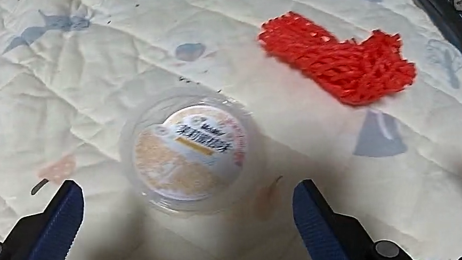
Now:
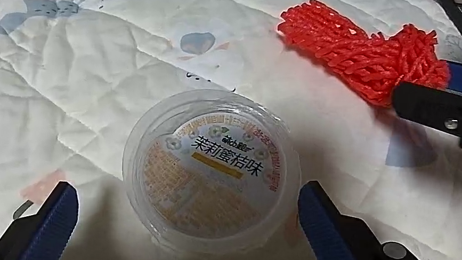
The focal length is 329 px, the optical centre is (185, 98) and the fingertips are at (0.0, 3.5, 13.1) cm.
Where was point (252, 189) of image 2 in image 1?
[220, 164]
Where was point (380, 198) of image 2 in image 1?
[349, 184]
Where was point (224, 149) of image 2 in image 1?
[202, 134]
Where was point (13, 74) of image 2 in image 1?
[33, 78]
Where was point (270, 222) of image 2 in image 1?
[234, 190]
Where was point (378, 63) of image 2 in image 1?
[343, 64]
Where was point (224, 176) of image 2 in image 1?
[199, 154]
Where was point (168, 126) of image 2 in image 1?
[158, 117]
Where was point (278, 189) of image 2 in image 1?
[242, 164]
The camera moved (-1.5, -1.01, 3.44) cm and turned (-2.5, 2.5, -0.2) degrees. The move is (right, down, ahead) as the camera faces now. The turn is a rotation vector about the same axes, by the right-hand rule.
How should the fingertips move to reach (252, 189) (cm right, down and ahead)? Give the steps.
Same point in image 1: (220, 164)
Lens distortion: small
With the camera's turn undone = (220, 164) rotated by (2.5, -2.5, 0.2) degrees = (205, 149)
Parallax in x = 205 - 252 = -47 px
Pixels from centre = 205 - 185 = 20 px
Depth = (focal length × move right - pixels from centre × move ahead) / parallax = (329 × (-1.5) - 20 × 3.44) / (-47) = (-493.5 - 68.8) / (-47) = -562.3 / (-47) = 12.0 cm
Right of the camera ≈ 2.5 cm
Down from the camera ≈ 3.5 cm
From the fingertips = (right, down, depth) - fingertips = (2.5, 3.5, 12.0) - (0.0, 3.5, 13.1) = (2.5, 0.0, -1.1) cm
Is that point where the fingertips would close? maybe
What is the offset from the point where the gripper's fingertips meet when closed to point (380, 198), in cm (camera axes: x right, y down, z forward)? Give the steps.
Same point in image 1: (349, 184)
Lens distortion: too large to triangulate
Depth ≈ 14.9 cm
Right of the camera ≈ 10.6 cm
Down from the camera ≈ 5.4 cm
From the fingertips = (right, down, depth) - fingertips = (10.6, 5.4, 14.9) - (0.0, 3.5, 13.1) = (10.6, 1.9, 1.8) cm
Is that point where the fingertips would close? no
